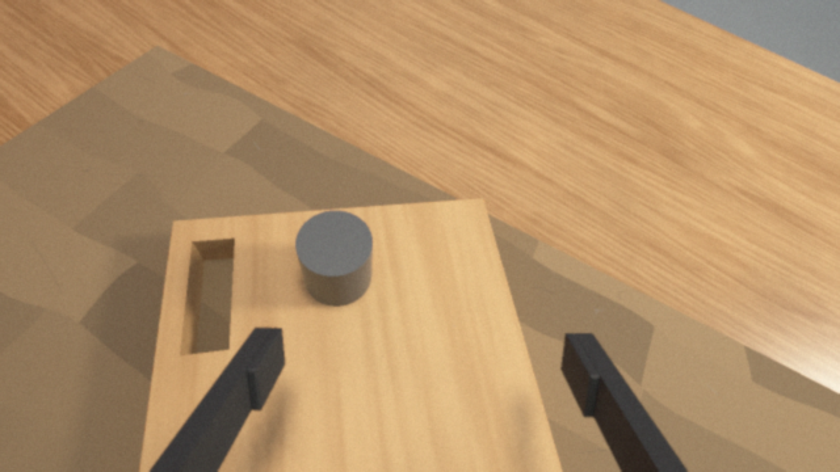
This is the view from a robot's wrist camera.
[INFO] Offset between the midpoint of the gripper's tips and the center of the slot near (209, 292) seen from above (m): 0.09
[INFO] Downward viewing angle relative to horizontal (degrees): 58
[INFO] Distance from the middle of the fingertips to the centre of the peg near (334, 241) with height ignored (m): 0.05
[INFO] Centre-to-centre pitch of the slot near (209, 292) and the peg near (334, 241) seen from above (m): 0.05
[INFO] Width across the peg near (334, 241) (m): 0.03
